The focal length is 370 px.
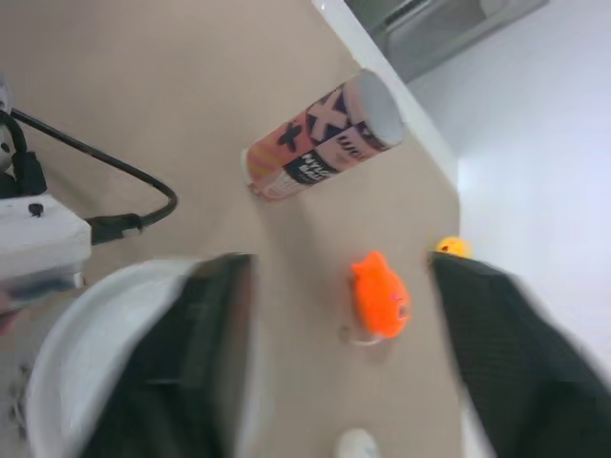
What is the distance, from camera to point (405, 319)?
0.436 m

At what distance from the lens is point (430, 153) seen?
0.774m

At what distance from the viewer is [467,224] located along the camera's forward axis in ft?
2.498

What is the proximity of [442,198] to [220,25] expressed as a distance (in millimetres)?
526

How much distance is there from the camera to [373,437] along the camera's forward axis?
0.411 m

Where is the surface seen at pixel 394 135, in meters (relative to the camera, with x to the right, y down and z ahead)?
(0.073, -0.079, 0.314)

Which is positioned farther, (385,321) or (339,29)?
(339,29)

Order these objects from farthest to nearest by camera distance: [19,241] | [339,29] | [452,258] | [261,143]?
[339,29]
[261,143]
[19,241]
[452,258]

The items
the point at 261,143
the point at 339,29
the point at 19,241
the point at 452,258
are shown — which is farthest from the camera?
the point at 339,29

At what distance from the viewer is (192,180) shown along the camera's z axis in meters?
0.335

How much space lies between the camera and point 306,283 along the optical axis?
40.4cm

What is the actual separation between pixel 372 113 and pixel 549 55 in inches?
30.82

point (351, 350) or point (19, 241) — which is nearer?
point (19, 241)

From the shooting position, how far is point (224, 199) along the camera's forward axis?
356 millimetres

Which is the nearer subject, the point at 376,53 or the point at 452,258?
the point at 452,258

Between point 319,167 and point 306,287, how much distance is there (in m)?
0.135

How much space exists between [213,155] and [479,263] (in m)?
0.313

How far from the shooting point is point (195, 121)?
35.6 centimetres

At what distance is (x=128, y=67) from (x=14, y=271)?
23.5 cm

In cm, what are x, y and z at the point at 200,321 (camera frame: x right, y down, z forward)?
(-1.8, 1.6, 6.5)

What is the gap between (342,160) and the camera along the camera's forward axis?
32.4cm

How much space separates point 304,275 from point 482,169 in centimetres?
58.1

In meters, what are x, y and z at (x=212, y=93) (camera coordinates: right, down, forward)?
(-0.096, -0.138, 0.382)
